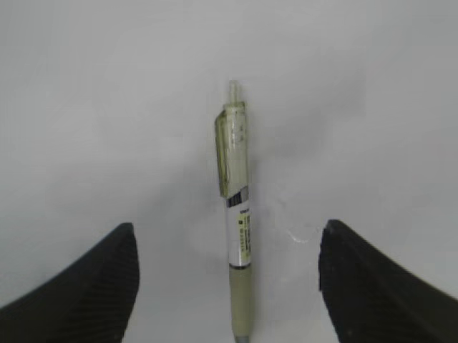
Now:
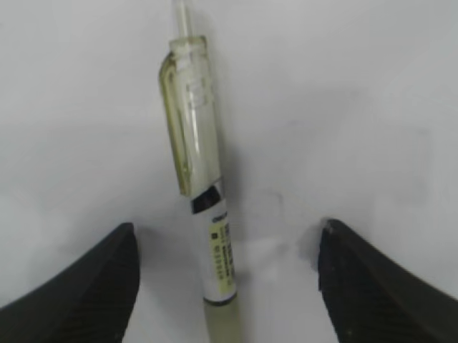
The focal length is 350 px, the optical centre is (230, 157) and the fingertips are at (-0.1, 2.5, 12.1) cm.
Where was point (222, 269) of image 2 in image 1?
[243, 245]
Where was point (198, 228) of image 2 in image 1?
[230, 216]
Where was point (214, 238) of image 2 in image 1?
[240, 223]
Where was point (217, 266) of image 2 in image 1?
[240, 242]
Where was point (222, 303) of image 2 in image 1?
[241, 267]
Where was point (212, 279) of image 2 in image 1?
[237, 251]
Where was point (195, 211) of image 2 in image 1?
[229, 205]
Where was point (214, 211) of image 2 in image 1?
[241, 206]
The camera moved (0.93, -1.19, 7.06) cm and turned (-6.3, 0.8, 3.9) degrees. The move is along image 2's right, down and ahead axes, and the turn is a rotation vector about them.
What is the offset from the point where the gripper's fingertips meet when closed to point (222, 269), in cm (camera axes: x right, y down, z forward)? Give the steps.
Same point in image 1: (243, 245)
Lens distortion: small
With the camera's turn undone = (243, 245) rotated by (6.3, -0.8, -3.9) degrees = (242, 204)
Disparity in y = 204 − 269 = -65 px
Pixels from centre = 204 − 157 = 47 px
Depth = (focal length × move down − pixels from centre × move ahead) / disparity = (350 × (-1.19) − 47 × 7.06) / (-65) = (-416.5 − 331.82) / (-65) = -748.32 / (-65) = 11.5 cm
Right of the camera = (x − centre x) × depth / focal length = (222 − 230) × 11.5 / 350 = -0.3 cm
Down from the camera = (y − centre y) × depth / focal length = (269 − 157) × 11.5 / 350 = 3.7 cm
Offset = (right, down, depth) − fingertips = (-0.3, 3.7, 11.5) − (-0.1, 2.5, 12.1) = (-0.2, 1.2, -0.6) cm
Would the fingertips close on that exact spot? yes
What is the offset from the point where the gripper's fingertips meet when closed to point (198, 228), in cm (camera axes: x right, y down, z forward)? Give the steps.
Same point in image 1: (230, 216)
Lens distortion: small
With the camera's turn undone = (230, 216) rotated by (6.3, -0.8, -3.9) degrees = (228, 177)
Disparity in y = 177 − 228 = -51 px
Pixels from centre = 177 − 157 = 20 px
Depth = (focal length × move down − pixels from centre × move ahead) / disparity = (350 × (-1.19) − 20 × 7.06) / (-51) = (-416.5 − 141.2) / (-51) = -557.7 / (-51) = 10.9 cm
Right of the camera = (x − centre x) × depth / focal length = (198 − 230) × 10.9 / 350 = -1.0 cm
Down from the camera = (y − centre y) × depth / focal length = (228 − 157) × 10.9 / 350 = 2.2 cm
Offset = (right, down, depth) − fingertips = (-1.0, 2.2, 10.9) − (-0.1, 2.5, 12.1) = (-0.9, -0.3, -1.2) cm
Would the fingertips close on that exact spot? yes
